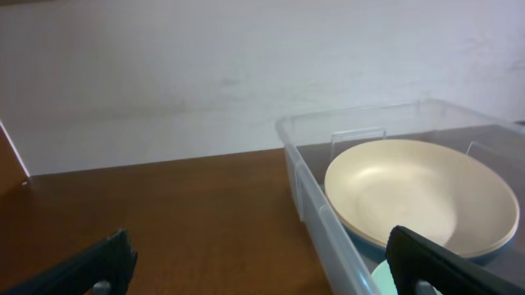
> How long is a straight line from the fingertips to the container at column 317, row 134? No need to be exact. Don't use digits.
thirty-six centimetres
> How far off are the gripper fingertips from the white bowl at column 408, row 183? No need to be exact. Don't use digits.
thirty-six centimetres
